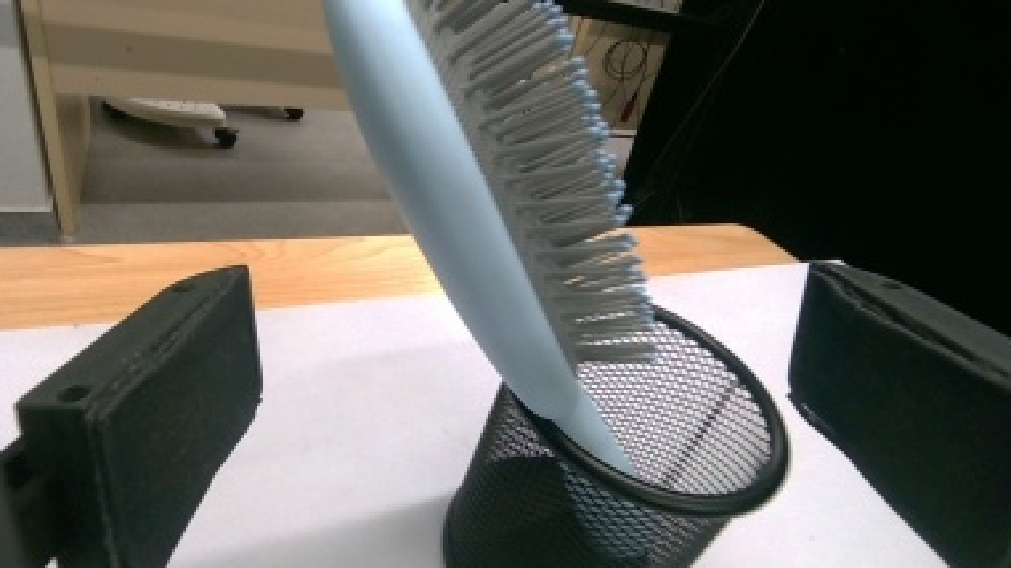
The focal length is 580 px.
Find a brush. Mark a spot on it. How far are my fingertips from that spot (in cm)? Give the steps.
Where the fingertips would meet: at (514, 290), depth ≈ 11.4 cm
Brush: at (465, 83), depth ≈ 9.7 cm
Ahead = object depth - fingertip depth = 9.7 - 11.4 = -1.7 cm
Right of the fingertips ≈ -1.0 cm
Down from the fingertips ≈ -3.6 cm
Total distance = √(ahead² + right² + down²) = √((-1.7)² + (-1.0)² + (-3.6)²) = 4.1 cm
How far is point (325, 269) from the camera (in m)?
0.379
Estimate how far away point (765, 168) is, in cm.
141.5
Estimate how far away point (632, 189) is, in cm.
146.4
